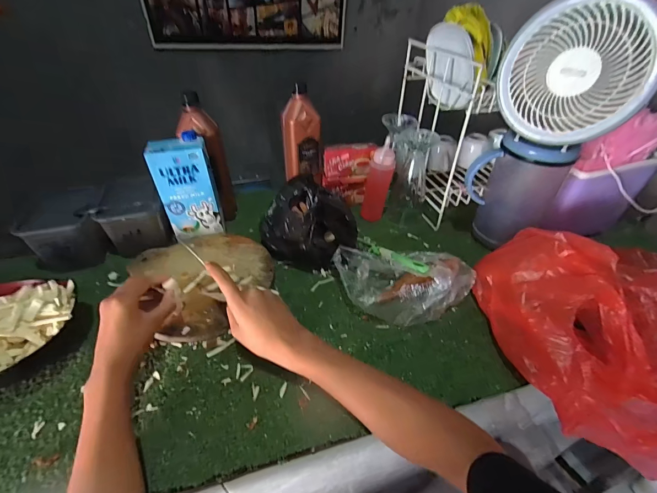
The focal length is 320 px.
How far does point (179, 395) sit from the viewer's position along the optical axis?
16.46 inches

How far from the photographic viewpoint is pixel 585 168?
59.1 cm

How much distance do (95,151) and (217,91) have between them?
762 millimetres

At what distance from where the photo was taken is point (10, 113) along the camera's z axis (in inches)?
59.03

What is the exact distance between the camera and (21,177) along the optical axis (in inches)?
61.26

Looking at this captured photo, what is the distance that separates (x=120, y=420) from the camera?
0.35 meters

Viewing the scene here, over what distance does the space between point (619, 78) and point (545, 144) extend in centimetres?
11.1

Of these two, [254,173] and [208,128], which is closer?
[208,128]

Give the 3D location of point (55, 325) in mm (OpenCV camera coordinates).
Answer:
(-370, 107, 435)

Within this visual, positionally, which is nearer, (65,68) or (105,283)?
(105,283)

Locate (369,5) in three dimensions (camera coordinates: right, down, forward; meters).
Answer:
(0.205, -1.202, 1.597)

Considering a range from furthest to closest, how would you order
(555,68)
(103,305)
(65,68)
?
(65,68), (555,68), (103,305)

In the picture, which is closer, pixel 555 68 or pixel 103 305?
pixel 103 305

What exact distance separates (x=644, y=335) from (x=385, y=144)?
19.13 inches

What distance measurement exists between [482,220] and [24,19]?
1937 millimetres

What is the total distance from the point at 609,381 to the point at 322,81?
172.9 cm

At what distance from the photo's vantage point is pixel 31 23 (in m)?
1.35

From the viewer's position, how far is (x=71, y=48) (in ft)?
4.68

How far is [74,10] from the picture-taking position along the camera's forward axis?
1.35m

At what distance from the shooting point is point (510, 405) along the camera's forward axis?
1.21 meters

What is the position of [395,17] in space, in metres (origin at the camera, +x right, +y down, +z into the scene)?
(0.344, -1.175, 1.648)

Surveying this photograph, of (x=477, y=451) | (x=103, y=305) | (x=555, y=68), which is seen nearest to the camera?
(x=477, y=451)

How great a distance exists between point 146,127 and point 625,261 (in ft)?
6.07
